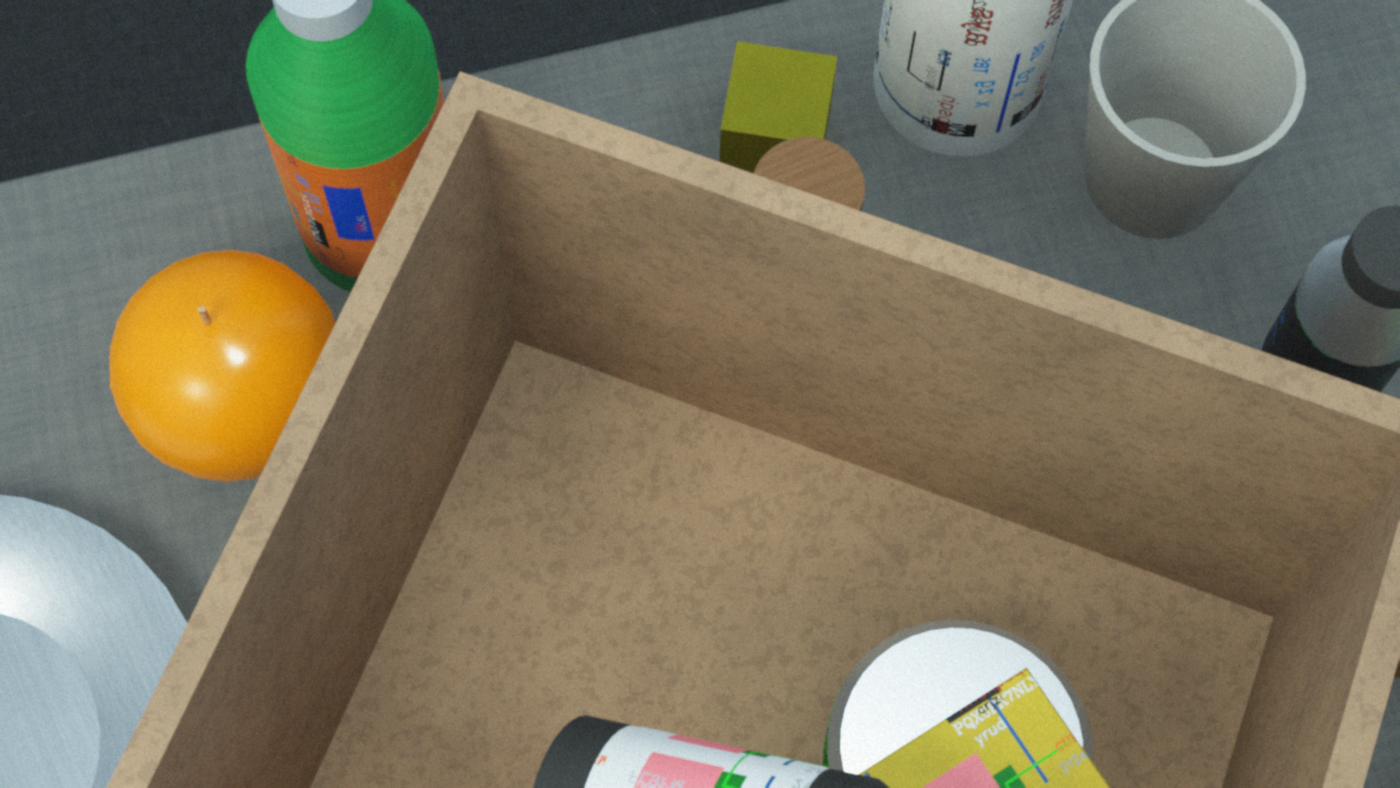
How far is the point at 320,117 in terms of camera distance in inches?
27.86

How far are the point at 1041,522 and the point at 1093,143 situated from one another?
0.136 m

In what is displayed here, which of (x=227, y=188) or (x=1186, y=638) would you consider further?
(x=227, y=188)

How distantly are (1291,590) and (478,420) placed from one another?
28.3cm

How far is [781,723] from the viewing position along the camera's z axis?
29.87 inches

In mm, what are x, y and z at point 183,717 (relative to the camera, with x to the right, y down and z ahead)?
(-134, 84, 589)

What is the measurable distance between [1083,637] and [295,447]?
294mm

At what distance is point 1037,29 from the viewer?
2.524ft

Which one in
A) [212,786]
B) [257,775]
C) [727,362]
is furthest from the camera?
[727,362]

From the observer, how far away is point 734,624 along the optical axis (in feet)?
2.531

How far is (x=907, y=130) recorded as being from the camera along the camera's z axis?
0.841 m

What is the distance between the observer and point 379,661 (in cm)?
76.6

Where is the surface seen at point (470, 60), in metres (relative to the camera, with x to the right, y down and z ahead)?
(-0.186, -0.271, 1.841)

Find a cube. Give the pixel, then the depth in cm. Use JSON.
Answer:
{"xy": [774, 101], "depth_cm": 81.0}

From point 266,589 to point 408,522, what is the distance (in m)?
0.133

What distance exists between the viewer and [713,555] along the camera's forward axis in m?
0.781

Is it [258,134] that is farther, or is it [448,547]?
[258,134]

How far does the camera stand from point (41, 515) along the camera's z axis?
772 mm
